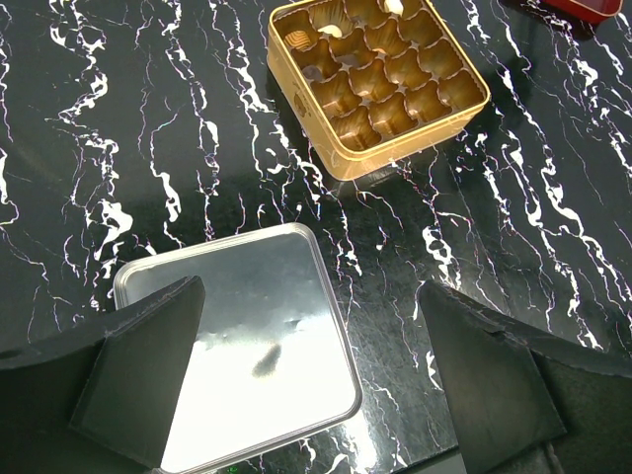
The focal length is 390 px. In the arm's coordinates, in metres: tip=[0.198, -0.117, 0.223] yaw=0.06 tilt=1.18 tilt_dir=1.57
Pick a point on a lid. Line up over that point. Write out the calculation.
Lid: at (271, 379)
Where the gripper would land: (279, 332)
Gap right in the picture: about -0.005 m
Gap up in the picture: about -0.041 m
Picture right, in the arm's axes = (cos(yaw), sin(yaw)) = (cos(0.06), sin(0.06)) = (0.998, 0.060)
Picture up, in the arm's axes = (-sin(yaw), cos(yaw)) = (-0.060, 0.998)
Move = gap right * picture right + gap up * picture up = -0.005 * (0.998, 0.060) + (-0.041) * (-0.060, 0.998) = (-0.003, -0.041) m
New position = tip + move = (0.198, -0.117) + (-0.003, -0.041) = (0.195, -0.158) m
Length of the move = sqrt((-0.003)^2 + (-0.041)^2) = 0.041 m
Already lined up (within 0.02 m)? 0.041 >= 0.02, so no
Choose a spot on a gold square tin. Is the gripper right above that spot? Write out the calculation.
Gold square tin: at (380, 86)
Where the gripper would land: (279, 332)
Gap right in the picture: about 0.094 m
Gap up in the picture: about 0.251 m
Picture right, in the arm's axes = (cos(yaw), sin(yaw)) = (cos(0.06), sin(0.06)) = (0.998, 0.060)
Picture up, in the arm's axes = (-sin(yaw), cos(yaw)) = (-0.060, 0.998)
Move = gap right * picture right + gap up * picture up = 0.094 * (0.998, 0.060) + 0.251 * (-0.060, 0.998) = (0.079, 0.256) m
New position = tip + move = (0.198, -0.117) + (0.079, 0.256) = (0.277, 0.139) m
Length of the move = sqrt(0.079^2 + 0.256^2) = 0.268 m
Lined up (within 0.02 m)? 0.268 >= 0.02, so no
